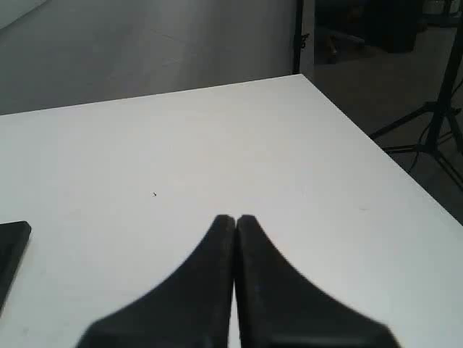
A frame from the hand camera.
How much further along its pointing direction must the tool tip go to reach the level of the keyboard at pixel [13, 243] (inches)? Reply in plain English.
For the fingertips to be even with the keyboard at pixel [13, 243], the arm must advance 7.7 inches.
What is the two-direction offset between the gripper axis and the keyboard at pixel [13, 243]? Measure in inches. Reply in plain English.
Aligning the claw with the keyboard at pixel [13, 243] in the gripper's own frame takes 8.2 inches to the left and 4.8 inches down.
